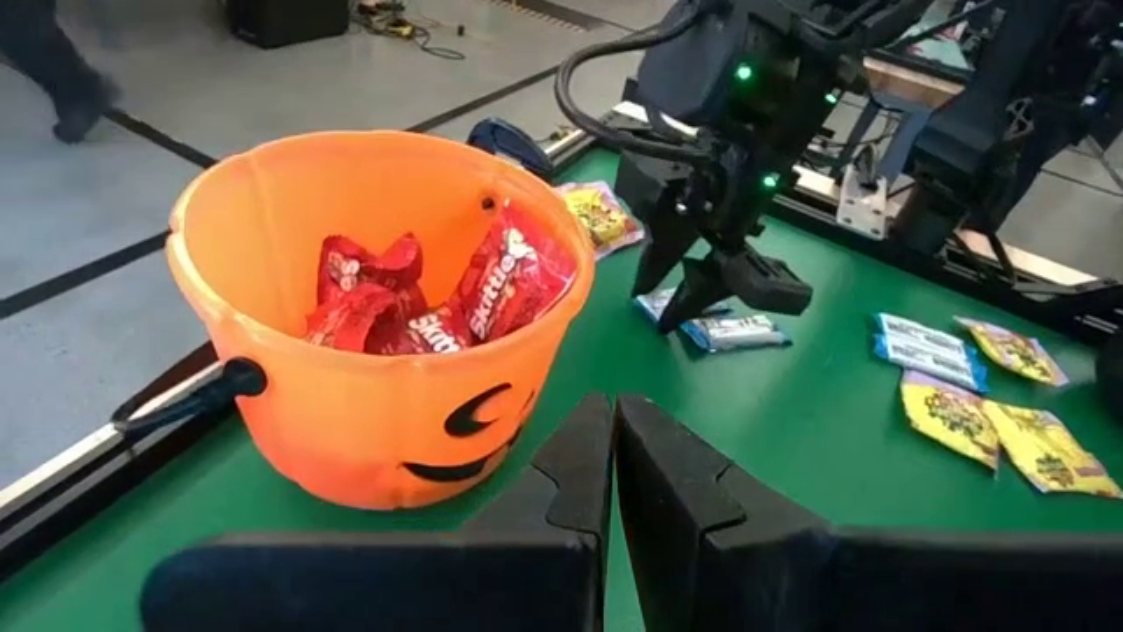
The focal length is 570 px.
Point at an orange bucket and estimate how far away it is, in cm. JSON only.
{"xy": [388, 430], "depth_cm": 21.6}
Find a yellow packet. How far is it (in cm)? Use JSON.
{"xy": [944, 413], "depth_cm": 41.9}
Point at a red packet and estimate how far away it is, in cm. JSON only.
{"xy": [516, 280], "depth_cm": 29.4}
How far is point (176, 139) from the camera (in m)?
2.147
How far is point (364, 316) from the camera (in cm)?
30.5
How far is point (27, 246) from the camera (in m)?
1.573
